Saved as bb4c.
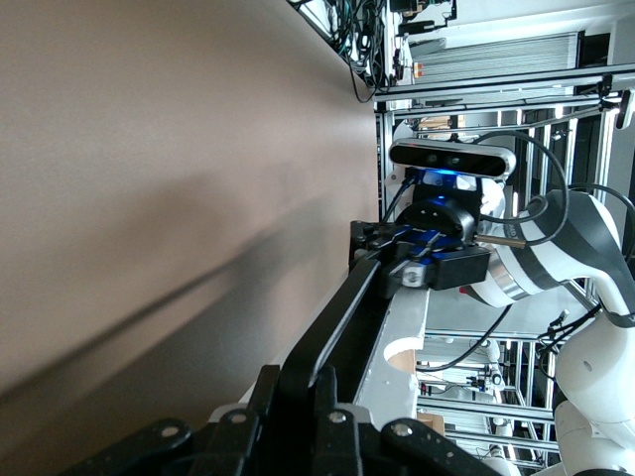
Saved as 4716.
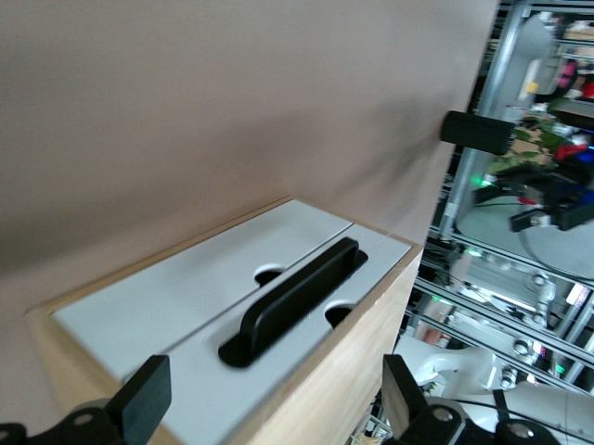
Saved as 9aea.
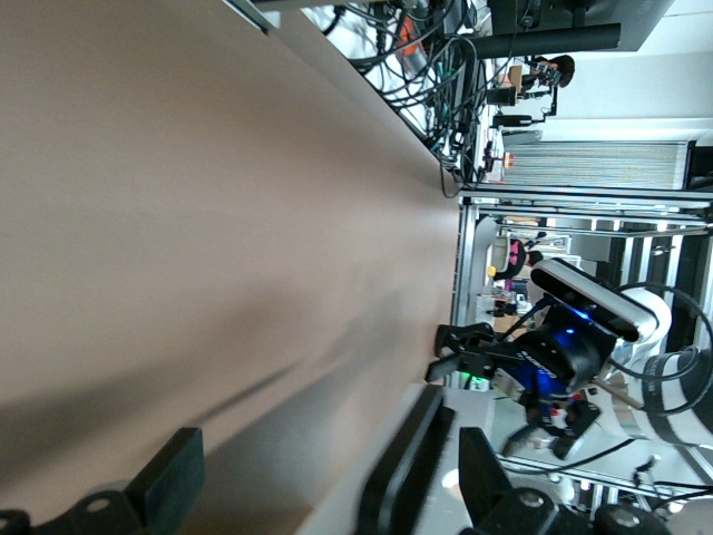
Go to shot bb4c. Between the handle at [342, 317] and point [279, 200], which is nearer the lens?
the handle at [342, 317]

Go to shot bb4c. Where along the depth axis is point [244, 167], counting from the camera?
41.9 cm

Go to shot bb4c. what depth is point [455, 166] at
35.3 cm

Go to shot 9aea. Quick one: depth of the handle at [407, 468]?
28.9 cm

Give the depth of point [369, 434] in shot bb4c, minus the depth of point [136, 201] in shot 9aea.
-11.0 cm

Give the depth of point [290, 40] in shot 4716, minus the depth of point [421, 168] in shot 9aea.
-43.2 cm

